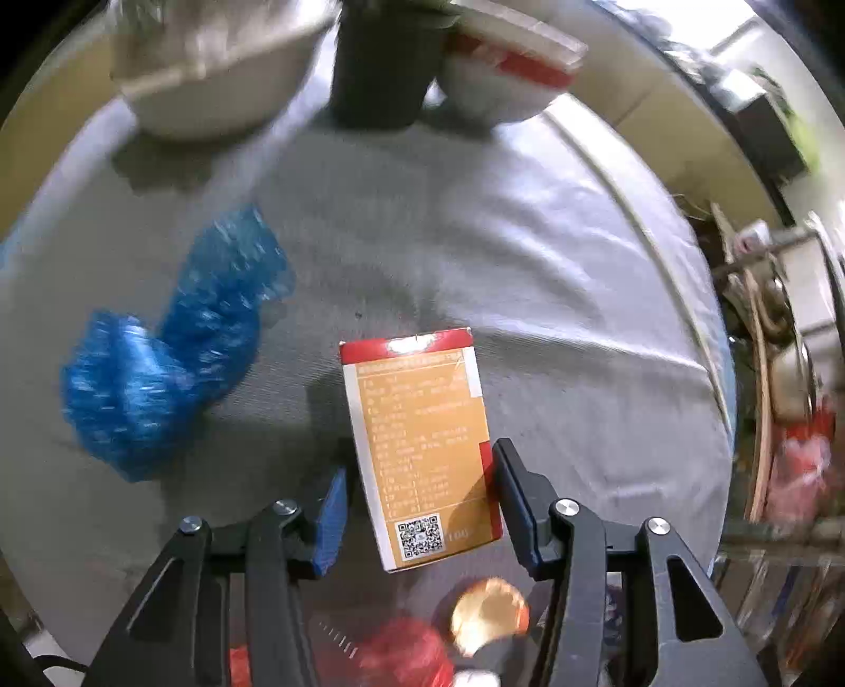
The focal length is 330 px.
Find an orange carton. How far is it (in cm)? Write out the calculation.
Location: (420, 449)
Edges: (357, 459), (489, 437)
Size in pixels = √((489 - 357)² + (459 - 437)²) = 134 px
Actual size ≈ 4.5 cm
Depth = focal length × actual size / size in pixels = 330 × 4.5 / 134 = 11.1 cm
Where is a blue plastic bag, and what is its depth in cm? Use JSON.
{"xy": [164, 360], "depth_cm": 9.2}
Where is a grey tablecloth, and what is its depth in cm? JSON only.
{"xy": [528, 265], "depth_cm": 20.3}
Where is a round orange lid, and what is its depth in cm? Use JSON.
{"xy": [489, 613], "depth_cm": 13.4}
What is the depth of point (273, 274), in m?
0.122
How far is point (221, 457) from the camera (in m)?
0.132
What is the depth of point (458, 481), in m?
0.103
